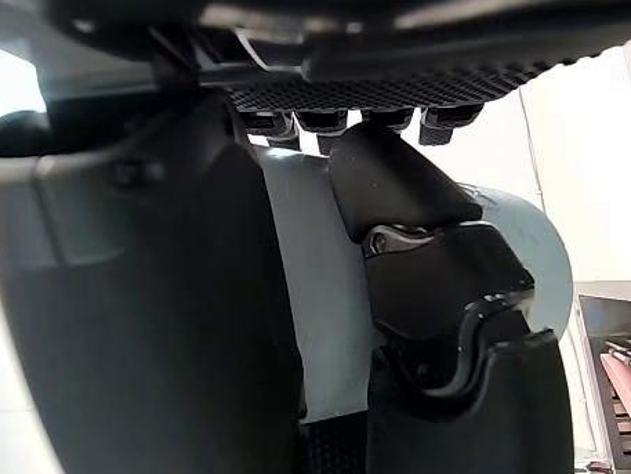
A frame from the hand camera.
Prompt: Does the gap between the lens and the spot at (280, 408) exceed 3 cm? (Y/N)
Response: Y

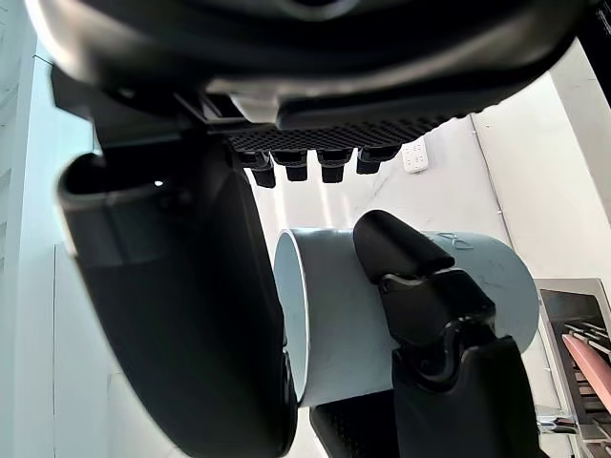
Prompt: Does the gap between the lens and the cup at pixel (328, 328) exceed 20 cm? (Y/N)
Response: N

